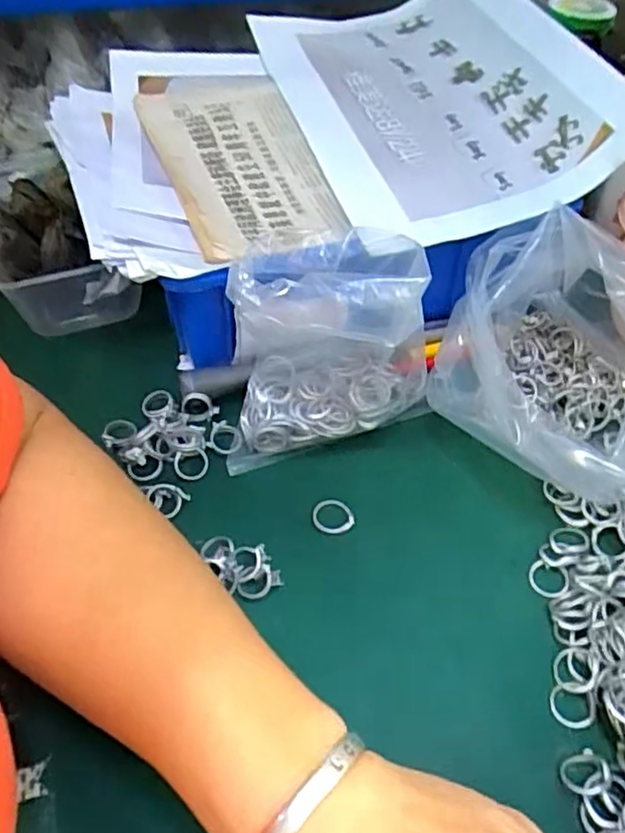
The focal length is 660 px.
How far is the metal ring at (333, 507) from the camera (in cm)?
36.8
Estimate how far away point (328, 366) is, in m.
0.348
